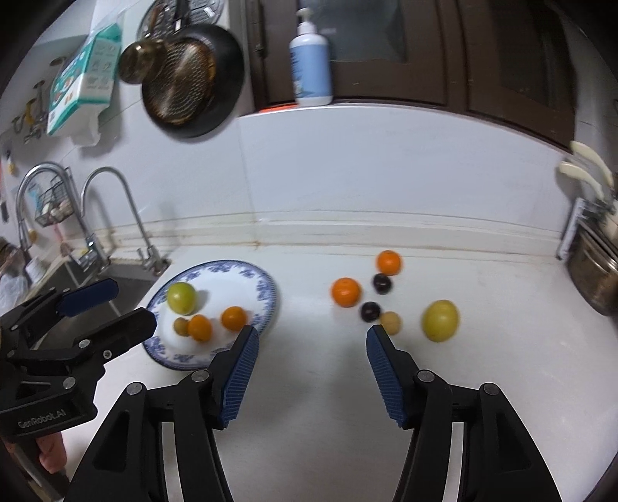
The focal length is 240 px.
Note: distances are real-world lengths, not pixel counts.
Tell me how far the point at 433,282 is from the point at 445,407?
1.050 feet

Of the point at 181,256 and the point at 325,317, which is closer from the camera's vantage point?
the point at 325,317

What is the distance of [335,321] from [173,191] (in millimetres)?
425

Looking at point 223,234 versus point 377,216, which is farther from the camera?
point 223,234

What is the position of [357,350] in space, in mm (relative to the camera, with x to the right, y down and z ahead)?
(52, 98, 261)

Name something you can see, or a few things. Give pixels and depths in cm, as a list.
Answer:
- plate (267, 297): 32.6 cm
- sink (128, 284): 42.1 cm

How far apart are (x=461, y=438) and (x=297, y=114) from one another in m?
0.474

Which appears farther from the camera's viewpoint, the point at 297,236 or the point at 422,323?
the point at 297,236

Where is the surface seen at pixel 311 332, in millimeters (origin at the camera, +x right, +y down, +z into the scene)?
(0, 83, 288)

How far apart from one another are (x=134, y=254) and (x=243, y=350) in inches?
23.54

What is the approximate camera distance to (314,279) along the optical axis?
14.49 inches

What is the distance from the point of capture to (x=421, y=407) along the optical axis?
62 mm

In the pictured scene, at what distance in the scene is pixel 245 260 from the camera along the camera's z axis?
427mm

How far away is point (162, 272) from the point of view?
43.9 cm

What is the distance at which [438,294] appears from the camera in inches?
12.48

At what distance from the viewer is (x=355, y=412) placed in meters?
0.201

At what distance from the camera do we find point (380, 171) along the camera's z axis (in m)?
0.360

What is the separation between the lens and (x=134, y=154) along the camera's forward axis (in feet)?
1.261
